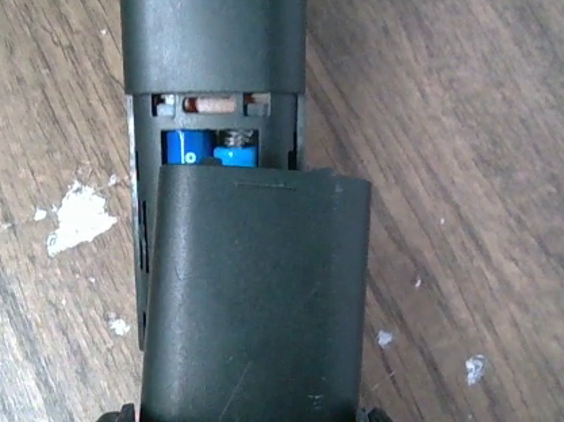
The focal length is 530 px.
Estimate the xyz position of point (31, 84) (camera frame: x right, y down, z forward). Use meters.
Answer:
(-0.074, -0.037, 0.155)

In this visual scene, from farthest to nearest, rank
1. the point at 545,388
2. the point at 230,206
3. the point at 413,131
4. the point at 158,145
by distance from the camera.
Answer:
the point at 413,131 → the point at 545,388 → the point at 158,145 → the point at 230,206

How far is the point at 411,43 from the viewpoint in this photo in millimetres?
162

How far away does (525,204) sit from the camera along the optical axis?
0.148 metres

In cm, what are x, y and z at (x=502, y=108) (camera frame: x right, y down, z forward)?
(6.3, -2.9, 15.7)

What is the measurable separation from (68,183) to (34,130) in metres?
0.020

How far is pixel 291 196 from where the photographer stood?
0.093 meters

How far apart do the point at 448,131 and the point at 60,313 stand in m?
0.118

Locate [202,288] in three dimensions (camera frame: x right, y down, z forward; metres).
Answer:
(-0.014, 0.013, 0.090)

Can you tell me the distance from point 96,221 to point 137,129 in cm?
4.1

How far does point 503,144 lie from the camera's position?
0.153m

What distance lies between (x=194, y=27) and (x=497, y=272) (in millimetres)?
98

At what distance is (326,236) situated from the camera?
0.303 feet

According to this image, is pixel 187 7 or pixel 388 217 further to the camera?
pixel 388 217

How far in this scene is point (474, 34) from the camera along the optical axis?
16.4cm

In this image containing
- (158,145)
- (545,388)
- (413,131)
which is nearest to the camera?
(158,145)

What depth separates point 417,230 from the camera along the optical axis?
14.5cm

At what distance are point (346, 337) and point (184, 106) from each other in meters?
0.058

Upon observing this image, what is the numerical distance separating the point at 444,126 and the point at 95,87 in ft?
0.334

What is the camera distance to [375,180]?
0.149 meters

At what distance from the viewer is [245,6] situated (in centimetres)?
10.8

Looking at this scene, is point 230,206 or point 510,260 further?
point 510,260
